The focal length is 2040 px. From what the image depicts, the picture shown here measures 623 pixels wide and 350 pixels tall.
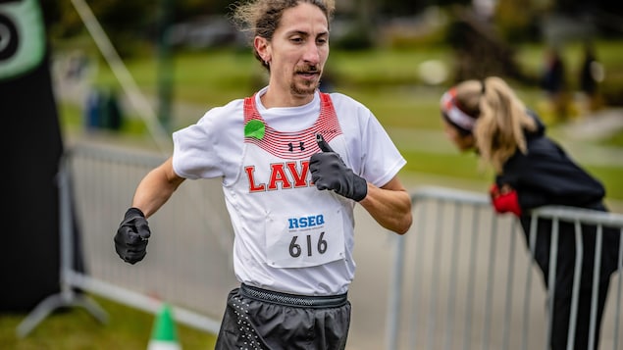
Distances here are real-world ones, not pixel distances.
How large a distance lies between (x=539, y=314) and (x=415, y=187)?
14.4m

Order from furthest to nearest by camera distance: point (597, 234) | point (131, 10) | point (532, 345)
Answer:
point (131, 10) → point (532, 345) → point (597, 234)

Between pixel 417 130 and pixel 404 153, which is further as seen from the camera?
pixel 417 130

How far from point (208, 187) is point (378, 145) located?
7454 millimetres

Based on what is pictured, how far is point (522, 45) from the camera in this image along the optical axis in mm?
44031

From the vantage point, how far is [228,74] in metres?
55.6

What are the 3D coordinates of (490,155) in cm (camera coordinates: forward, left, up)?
(984, -86, 9)

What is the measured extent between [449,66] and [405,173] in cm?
1634

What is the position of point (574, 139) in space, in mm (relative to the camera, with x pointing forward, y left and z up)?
(38469, -4966, 667)

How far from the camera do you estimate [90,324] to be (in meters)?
14.3

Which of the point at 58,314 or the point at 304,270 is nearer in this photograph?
the point at 304,270

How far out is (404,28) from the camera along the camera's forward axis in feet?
178

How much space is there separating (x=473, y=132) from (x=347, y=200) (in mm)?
3303

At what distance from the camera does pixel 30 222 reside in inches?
563

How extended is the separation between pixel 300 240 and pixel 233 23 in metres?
1.10

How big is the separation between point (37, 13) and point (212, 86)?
40.0 meters

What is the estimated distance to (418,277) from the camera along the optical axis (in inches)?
463

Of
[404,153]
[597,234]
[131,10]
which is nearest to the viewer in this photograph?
[597,234]

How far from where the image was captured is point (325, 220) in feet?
22.1

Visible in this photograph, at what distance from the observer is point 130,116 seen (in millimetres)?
49031

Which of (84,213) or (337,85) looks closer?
(84,213)

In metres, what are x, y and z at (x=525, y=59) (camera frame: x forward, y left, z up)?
(43.59, -4.58, 2.48)

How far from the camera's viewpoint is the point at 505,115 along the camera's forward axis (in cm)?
976
